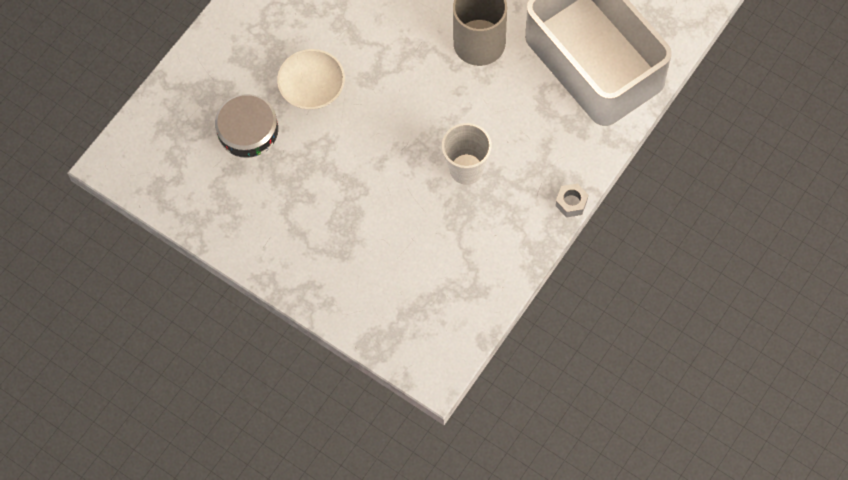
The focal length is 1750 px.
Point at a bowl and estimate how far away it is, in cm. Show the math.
Location: (311, 79)
Edges: (282, 64), (339, 93)
Span in the image = √((339 − 282)² + (93 − 64)²) = 64 px
Actual span ≈ 9.1 cm
Depth = focal length × actual span ÷ span in the image = 1750 × 9.1 ÷ 64 = 248.8 cm
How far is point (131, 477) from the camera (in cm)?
315.7
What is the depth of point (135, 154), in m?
2.418
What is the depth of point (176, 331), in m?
3.262
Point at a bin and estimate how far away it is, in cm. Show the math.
Location: (599, 53)
Edges: (557, 78), (636, 10)
Span in the image = √((636 − 557)² + (78 − 10)²) = 104 px
Actual span ≈ 14.2 cm
Depth = focal length × actual span ÷ span in the image = 1750 × 14.2 ÷ 104 = 238.9 cm
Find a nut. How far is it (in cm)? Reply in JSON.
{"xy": [571, 192], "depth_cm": 237.1}
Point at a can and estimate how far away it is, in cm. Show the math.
Location: (246, 125)
Edges: (239, 95), (254, 156)
Span in the image = √((254 − 239)² + (156 − 95)²) = 63 px
Actual span ≈ 8.9 cm
Depth = focal length × actual span ÷ span in the image = 1750 × 8.9 ÷ 63 = 247.2 cm
